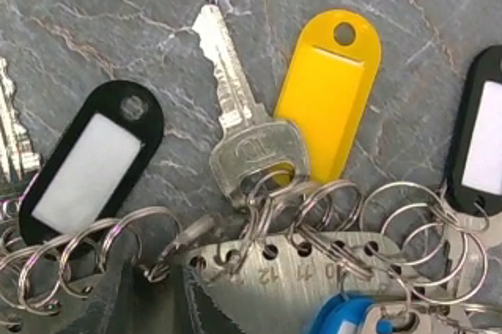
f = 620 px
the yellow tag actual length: 37 millimetres
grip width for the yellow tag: 21 millimetres
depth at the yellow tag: 159 millimetres
